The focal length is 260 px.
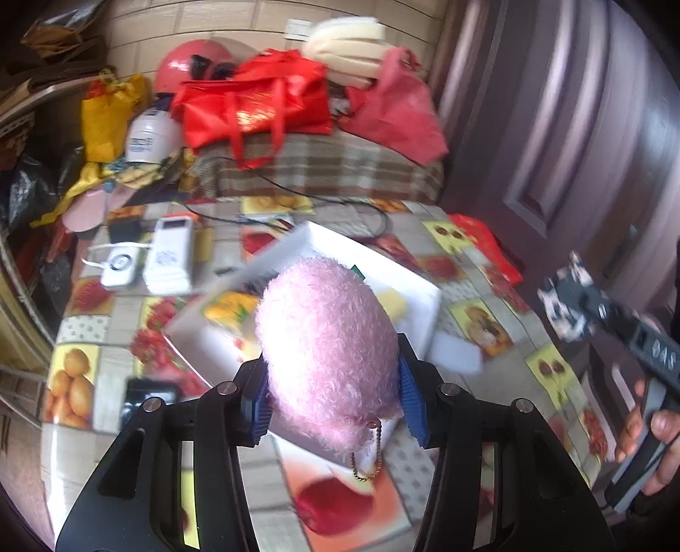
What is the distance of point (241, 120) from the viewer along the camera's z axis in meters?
0.49

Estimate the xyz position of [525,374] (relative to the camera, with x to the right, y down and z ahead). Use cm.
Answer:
(32.2, 16.4, 33.8)

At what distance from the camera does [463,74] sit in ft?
1.92

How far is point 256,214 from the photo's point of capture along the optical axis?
499 millimetres

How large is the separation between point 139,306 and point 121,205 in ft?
1.38

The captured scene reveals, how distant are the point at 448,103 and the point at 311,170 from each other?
1.736ft

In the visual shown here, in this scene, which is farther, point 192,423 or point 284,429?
point 284,429

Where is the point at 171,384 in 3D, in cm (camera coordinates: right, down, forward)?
(-18.1, 11.6, 22.7)

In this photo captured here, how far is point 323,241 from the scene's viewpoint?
0.44 meters

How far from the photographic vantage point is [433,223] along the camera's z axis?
0.62 meters

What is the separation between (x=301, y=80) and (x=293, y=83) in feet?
0.07

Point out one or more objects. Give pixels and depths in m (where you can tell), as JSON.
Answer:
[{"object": "small gold ball chain", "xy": [366, 457]}, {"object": "white tray", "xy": [419, 293], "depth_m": 0.403}, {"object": "plush toy", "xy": [330, 348], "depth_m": 0.077}]

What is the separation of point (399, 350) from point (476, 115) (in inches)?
33.48

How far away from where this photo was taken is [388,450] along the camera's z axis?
9.25 inches

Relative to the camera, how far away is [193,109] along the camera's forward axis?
0.45 metres

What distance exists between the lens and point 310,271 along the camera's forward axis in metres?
0.10

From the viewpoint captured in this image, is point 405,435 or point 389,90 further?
point 389,90
